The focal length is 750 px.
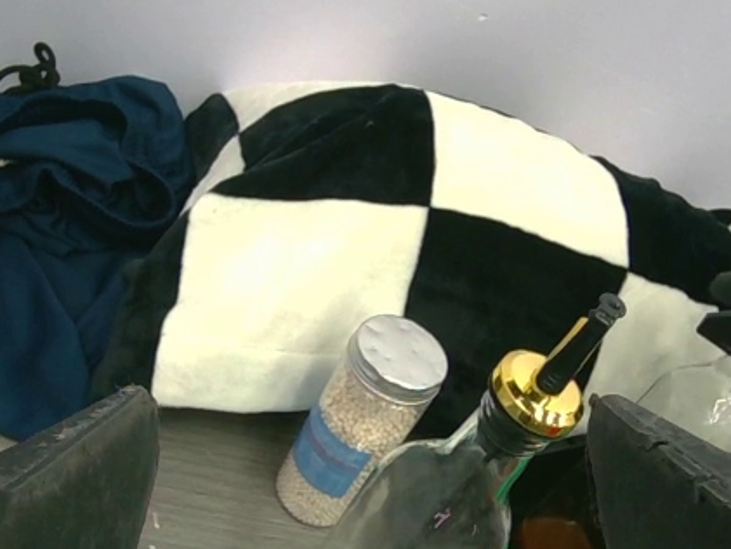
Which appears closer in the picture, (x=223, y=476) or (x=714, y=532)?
(x=714, y=532)

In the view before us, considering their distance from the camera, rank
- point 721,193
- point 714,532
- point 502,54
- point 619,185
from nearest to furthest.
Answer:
point 714,532 < point 619,185 < point 502,54 < point 721,193

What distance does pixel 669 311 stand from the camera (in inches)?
20.79

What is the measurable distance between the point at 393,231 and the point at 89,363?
0.708 ft

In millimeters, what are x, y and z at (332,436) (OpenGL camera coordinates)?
(-19, -96, -441)

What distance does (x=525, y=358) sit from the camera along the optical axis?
26.9 cm

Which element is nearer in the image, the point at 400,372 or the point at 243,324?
the point at 400,372

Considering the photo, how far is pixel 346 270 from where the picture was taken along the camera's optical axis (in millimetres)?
477

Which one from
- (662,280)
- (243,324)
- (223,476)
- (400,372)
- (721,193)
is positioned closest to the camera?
(400,372)

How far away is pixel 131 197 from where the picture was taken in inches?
23.96

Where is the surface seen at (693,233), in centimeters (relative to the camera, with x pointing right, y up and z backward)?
(25.4, 3.1, -57.5)

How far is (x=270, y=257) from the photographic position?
0.471 meters

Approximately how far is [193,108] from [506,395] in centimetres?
53.1

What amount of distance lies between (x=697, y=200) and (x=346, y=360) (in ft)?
1.765

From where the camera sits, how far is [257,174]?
0.481 metres

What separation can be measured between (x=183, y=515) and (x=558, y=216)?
1.038ft

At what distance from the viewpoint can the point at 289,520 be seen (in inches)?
19.14

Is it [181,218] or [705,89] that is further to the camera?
[705,89]

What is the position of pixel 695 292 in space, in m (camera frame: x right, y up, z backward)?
(0.241, -0.014, -0.540)

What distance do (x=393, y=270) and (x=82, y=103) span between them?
29.5 cm

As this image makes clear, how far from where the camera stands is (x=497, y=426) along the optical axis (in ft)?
0.871

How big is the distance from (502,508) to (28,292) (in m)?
0.383

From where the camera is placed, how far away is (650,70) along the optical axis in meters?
0.703
